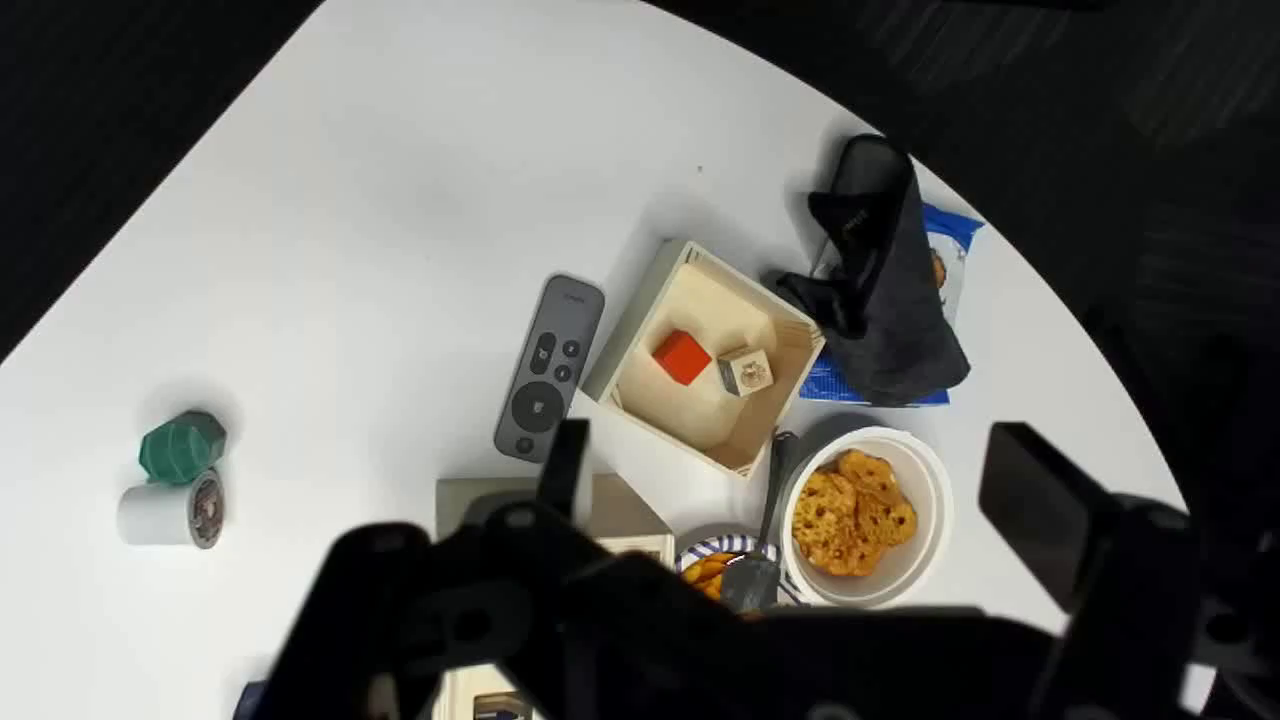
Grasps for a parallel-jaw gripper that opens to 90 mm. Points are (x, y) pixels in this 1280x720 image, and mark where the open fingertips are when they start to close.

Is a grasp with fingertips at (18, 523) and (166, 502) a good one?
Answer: No

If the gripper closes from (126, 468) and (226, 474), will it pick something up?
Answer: Yes

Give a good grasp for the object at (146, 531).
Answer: [[113, 483], [225, 486]]

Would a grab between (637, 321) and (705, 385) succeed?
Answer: No

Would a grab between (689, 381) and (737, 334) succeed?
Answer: No

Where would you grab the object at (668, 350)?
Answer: [[652, 379], [697, 332]]

